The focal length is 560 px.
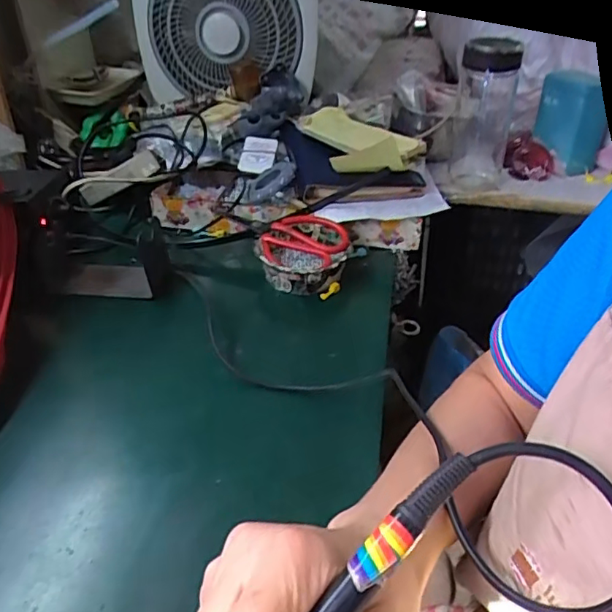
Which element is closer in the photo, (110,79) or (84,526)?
(84,526)

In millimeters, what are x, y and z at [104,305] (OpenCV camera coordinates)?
(-250, 0, 697)

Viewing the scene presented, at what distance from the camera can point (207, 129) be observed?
921mm

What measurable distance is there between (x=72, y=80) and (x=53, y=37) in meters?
0.102

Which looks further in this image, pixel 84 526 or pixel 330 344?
pixel 330 344

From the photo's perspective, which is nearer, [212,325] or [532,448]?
[532,448]

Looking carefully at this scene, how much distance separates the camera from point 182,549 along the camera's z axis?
1.387 ft

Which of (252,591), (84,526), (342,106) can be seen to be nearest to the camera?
(252,591)

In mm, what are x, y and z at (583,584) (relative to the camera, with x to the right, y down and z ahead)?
(111, 112, 227)

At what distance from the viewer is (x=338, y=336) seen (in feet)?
2.064

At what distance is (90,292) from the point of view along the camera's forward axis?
0.705 meters

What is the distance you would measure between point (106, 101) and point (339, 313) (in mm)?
718

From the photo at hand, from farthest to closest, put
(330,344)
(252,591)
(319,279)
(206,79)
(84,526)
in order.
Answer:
(206,79), (319,279), (330,344), (84,526), (252,591)

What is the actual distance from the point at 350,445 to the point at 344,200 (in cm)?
37.5

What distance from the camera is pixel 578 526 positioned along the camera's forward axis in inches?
8.95

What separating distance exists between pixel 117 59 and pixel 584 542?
1.431 metres

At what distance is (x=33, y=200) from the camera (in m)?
0.708

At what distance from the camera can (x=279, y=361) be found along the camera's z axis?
58.6 centimetres

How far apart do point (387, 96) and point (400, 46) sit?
0.370 m

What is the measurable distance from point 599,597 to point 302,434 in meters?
0.313

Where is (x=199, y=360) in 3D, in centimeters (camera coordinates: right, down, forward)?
(-11.1, 5.6, 58.4)

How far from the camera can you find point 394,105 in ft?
3.102

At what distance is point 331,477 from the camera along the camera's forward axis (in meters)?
0.489
